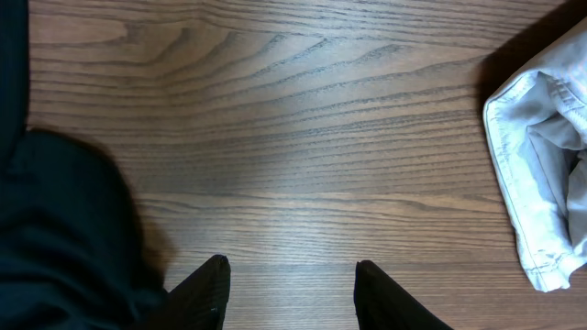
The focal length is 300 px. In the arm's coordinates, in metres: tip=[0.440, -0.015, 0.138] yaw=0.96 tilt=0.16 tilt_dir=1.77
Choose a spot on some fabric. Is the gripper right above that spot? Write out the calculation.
Fabric: at (535, 114)
Going straight down, the gripper lands at: (273, 147)
Offset right in the image ≈ 0.208 m
Offset up in the image ≈ 0.026 m
Image right, in the arm's axes = (cos(yaw), sin(yaw)) = (cos(0.96), sin(0.96)) = (0.574, 0.819)
Image up, in the arm's axes = (-sin(yaw), cos(yaw)) = (-0.819, 0.574)
Move = offset right × image right + offset up × image up = 0.208 × (0.574, 0.819) + 0.026 × (-0.819, 0.574) = (0.098, 0.185) m
Target = tip + move = (0.440, -0.015) + (0.098, 0.185) = (0.538, 0.170) m
Length of the move = √(0.098² + 0.185²) = 0.209 m
Lined up (within 0.02 m)? 0.209 ≥ 0.02, so no
